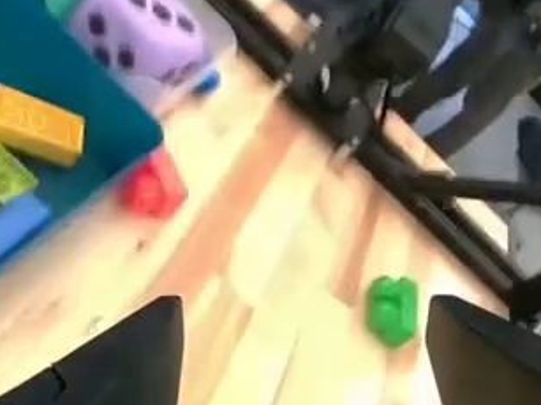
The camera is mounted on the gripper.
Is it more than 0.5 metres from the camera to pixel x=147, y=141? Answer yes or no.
No
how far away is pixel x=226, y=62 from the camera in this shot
63.3 centimetres
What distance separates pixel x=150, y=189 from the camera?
42.2 centimetres
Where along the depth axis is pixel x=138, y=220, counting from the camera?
43.0 centimetres
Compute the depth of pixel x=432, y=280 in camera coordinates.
66.0 centimetres
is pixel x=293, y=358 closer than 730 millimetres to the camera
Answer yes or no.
Yes
